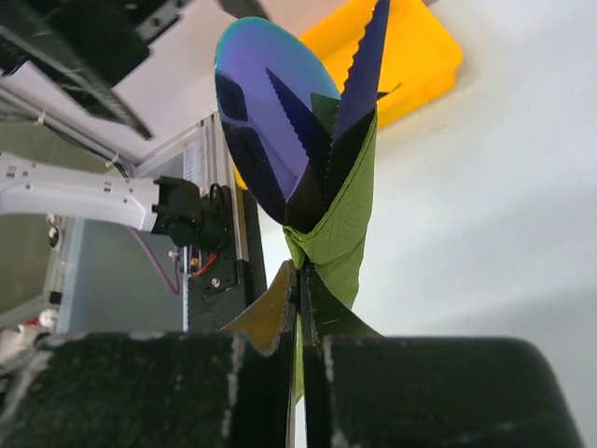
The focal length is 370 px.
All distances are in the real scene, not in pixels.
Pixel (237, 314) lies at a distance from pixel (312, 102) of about 49.3 cm.
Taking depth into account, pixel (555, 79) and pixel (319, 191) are 49.3 cm apart.
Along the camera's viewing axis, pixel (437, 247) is 45.3 cm out.
